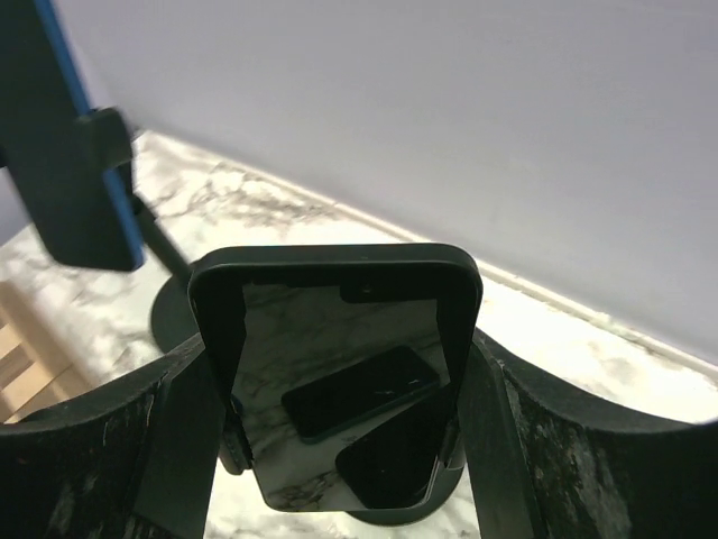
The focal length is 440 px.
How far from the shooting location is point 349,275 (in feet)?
0.324

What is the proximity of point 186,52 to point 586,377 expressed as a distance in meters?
0.458

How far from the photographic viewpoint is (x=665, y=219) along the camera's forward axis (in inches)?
10.67

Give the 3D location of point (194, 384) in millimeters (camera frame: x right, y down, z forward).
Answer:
(-43, 29, 112)

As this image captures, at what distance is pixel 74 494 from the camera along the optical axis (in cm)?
6.7

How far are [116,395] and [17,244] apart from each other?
20.58 inches

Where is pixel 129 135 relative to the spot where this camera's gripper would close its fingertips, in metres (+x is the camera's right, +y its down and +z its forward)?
(-0.110, -0.088, 0.069)

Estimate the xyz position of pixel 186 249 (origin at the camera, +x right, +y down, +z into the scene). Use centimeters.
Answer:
(-18.0, -2.3, 45.0)

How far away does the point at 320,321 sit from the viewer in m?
0.109

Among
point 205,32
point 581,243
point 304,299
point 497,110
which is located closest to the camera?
point 304,299

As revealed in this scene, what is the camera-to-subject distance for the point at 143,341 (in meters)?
0.396

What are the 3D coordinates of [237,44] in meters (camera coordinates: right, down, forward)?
(-0.107, -0.195, 0.374)

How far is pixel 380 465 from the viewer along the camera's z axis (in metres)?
0.161

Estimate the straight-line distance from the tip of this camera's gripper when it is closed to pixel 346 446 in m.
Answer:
0.041

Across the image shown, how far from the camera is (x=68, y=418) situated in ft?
0.244

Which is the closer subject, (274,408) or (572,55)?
(274,408)

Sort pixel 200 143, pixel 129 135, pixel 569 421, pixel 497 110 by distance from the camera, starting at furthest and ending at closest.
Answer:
1. pixel 200 143
2. pixel 497 110
3. pixel 129 135
4. pixel 569 421

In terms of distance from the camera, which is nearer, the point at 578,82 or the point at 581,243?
the point at 578,82

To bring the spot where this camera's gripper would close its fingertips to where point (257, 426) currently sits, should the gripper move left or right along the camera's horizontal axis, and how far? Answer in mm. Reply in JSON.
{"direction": "left", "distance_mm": 28}

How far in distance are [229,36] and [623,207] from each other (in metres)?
0.336

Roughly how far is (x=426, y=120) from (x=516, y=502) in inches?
11.27

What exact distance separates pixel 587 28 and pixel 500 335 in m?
0.224

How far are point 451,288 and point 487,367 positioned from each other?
0.020 m

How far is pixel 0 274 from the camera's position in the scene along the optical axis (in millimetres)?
461

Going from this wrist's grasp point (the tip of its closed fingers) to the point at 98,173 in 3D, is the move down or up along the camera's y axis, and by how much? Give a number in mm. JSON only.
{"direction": "up", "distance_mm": 68}

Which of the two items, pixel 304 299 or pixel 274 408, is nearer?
pixel 304 299

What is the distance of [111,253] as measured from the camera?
0.242 m
